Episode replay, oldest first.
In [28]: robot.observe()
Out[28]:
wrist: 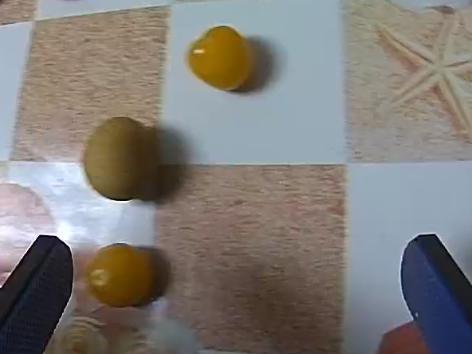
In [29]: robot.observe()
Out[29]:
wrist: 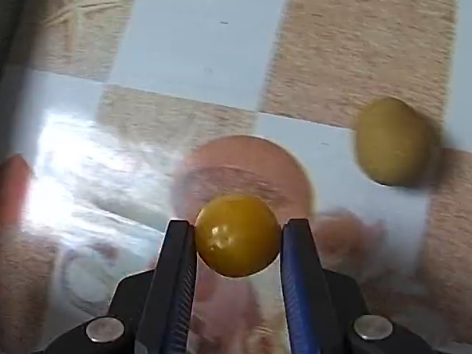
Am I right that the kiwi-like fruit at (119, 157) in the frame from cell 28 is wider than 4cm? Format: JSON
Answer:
{"answer": false}
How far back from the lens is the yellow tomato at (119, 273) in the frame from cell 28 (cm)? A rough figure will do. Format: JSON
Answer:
{"answer_cm": 15}
